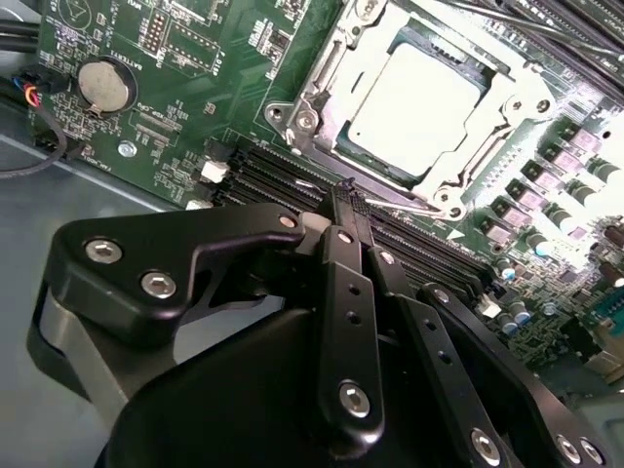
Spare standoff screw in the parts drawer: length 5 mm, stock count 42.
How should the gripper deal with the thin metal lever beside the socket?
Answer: Move it gently along its hinge path and keep the fingers clear of the socket and nearby components.
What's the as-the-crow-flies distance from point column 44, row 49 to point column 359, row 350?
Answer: 17.0cm
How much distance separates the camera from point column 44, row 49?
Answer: 15.3cm
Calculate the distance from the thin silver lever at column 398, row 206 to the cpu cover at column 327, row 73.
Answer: 6.9cm
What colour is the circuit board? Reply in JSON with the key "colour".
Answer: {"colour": "green"}
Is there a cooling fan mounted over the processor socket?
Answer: No, there's no fan over the socket.
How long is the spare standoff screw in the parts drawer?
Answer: The spare standoff screw is 5 mm long.
